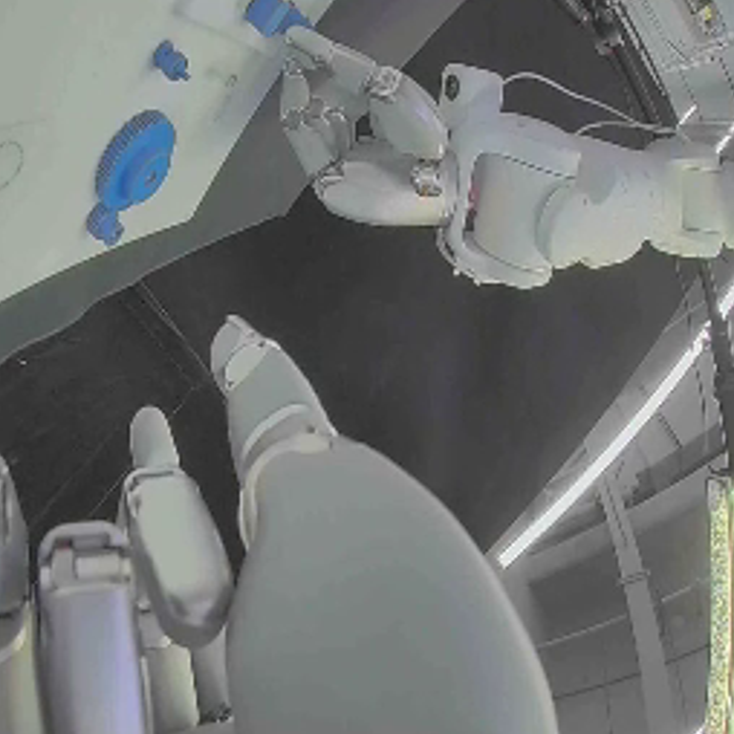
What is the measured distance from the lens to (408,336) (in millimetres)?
1071

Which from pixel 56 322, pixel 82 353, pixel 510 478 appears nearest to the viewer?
pixel 56 322

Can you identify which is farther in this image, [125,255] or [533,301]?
[533,301]

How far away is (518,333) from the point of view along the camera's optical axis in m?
1.121

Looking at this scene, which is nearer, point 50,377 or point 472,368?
point 50,377

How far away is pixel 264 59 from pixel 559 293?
3.366 feet

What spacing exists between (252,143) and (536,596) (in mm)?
2820

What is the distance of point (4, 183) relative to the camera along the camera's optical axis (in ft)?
0.434

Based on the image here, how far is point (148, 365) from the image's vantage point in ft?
2.819

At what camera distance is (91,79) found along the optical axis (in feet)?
0.488

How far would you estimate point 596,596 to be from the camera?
2297 mm

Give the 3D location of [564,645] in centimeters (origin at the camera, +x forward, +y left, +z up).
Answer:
(226.8, -145.2, -139.8)

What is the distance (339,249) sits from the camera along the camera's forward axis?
38.33 inches

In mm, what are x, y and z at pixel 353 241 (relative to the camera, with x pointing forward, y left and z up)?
(971, 25, 248)

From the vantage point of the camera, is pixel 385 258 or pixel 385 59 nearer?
pixel 385 59

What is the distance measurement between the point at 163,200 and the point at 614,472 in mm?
2863

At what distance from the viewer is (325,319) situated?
3.352ft

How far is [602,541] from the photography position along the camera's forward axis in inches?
95.81

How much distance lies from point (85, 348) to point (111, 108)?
0.714 m

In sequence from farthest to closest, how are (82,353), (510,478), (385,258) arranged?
(510,478), (385,258), (82,353)

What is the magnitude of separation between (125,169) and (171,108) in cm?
5.4

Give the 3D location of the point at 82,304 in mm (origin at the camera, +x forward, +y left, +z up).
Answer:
(299, 256, 60)

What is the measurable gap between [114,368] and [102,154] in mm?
715
